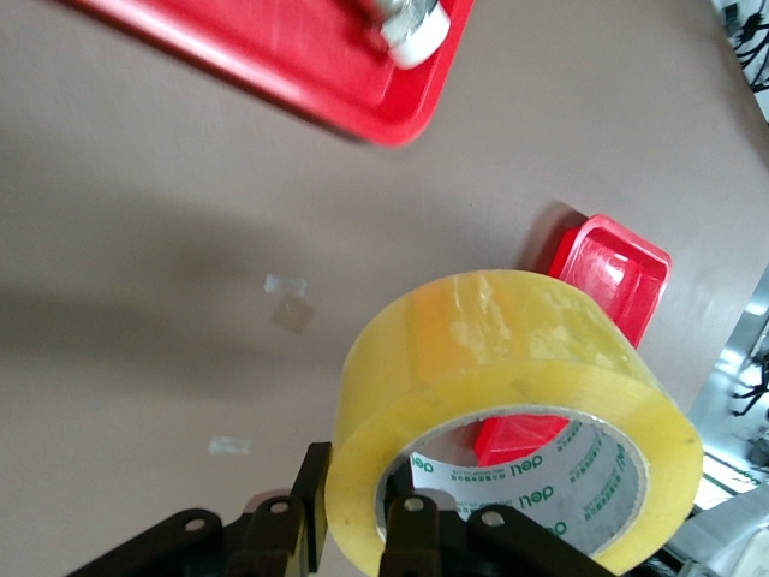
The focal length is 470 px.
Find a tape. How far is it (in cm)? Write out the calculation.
Location: (474, 348)
Endpoints: (336, 423), (687, 421)
Span in pixels = √((687 - 336)² + (423 - 421)²) = 351 px
Actual span ≈ 9.4 cm
Depth = focal length × actual span / span in pixels = 470 × 9.4 / 351 = 12.6 cm
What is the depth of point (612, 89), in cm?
47.8
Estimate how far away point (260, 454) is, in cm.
37.6
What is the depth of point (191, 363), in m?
0.315
